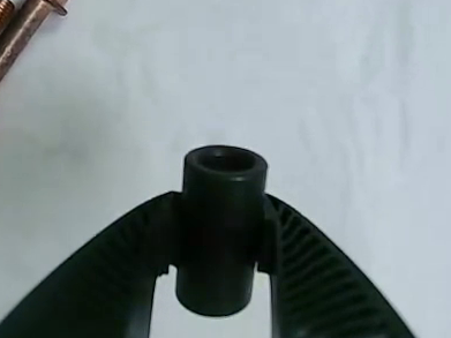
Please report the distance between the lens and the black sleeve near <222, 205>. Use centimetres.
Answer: Approx. 12.2 centimetres.
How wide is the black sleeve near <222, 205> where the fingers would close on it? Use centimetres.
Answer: Approx. 2.2 centimetres.
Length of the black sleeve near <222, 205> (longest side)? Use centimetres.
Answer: Approx. 4.3 centimetres.
